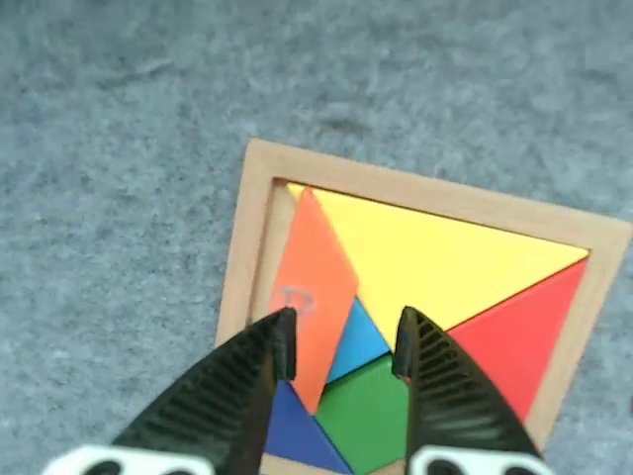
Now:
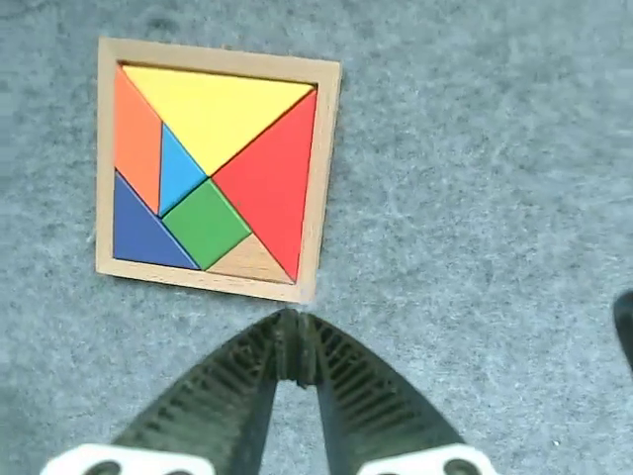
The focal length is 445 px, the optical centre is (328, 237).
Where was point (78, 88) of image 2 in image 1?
[200, 201]
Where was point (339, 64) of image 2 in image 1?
[629, 228]
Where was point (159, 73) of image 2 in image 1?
[339, 206]
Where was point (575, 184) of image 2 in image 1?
out of view
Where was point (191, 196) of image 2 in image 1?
[358, 380]
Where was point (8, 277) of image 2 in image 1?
[65, 435]
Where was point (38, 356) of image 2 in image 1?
out of view
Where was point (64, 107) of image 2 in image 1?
[175, 225]
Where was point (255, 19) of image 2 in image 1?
[496, 136]
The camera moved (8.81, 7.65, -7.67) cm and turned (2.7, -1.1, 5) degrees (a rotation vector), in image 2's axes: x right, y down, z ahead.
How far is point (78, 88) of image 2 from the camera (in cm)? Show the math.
Same point in image 1: (200, 201)
Lens distortion: small
Corrected for the turn = (200, 201) rotated by (-2.7, 1.1, -5) degrees = (208, 233)
Parallax in y = 233 - 88 = 145 px
Pixels from centre = 233 - 237 = -4 px
Depth = (focal length · move down - pixels from centre · move ahead) / parallax = (445 · 7.65 - (-4) · (-7.67)) / 145 = (3404.25 - 30.68) / 145 = 3373.57 / 145 = 23.3 cm
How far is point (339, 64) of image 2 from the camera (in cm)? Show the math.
Same point in image 1: (629, 228)
Lens distortion: small
Corrected for the turn = (629, 228) rotated by (-2.7, 1.1, -5) degrees = (640, 222)
Parallax in x = 640 - 339 = 301 px
Pixels from centre = 640 - 328 = 312 px
Depth = (focal length · move right - pixels from centre · move ahead) / parallax = (445 · 8.81 - 312 · (-7.67)) / 301 = (3920.45 - (-2393.04)) / 301 = 6313.49 / 301 = 21.0 cm
